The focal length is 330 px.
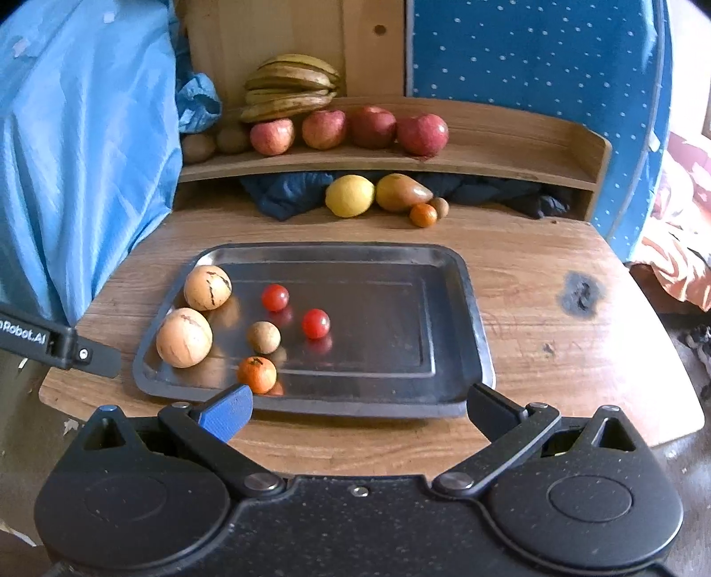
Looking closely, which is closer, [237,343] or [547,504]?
[547,504]

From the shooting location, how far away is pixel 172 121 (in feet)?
1.24

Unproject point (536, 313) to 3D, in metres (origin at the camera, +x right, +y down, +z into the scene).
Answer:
(0.171, 0.005, 0.289)

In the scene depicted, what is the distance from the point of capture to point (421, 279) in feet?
1.07

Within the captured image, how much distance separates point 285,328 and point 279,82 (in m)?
0.34

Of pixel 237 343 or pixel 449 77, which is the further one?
pixel 449 77

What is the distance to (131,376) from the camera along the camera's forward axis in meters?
0.25

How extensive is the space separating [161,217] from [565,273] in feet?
1.83

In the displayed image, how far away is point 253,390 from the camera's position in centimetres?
23.0

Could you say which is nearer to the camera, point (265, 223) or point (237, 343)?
point (237, 343)

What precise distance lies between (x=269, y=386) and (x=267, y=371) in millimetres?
11

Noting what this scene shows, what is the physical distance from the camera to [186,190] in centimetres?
48.6

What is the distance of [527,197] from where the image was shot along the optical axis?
415mm

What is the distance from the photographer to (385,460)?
20.1cm

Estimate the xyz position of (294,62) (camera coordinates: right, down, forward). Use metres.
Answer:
(-0.089, -0.344, 0.368)

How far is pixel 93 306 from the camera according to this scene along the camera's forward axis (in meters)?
0.32

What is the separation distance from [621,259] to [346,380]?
604mm

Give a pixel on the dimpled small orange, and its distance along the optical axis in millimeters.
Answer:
(257, 374), 228 millimeters
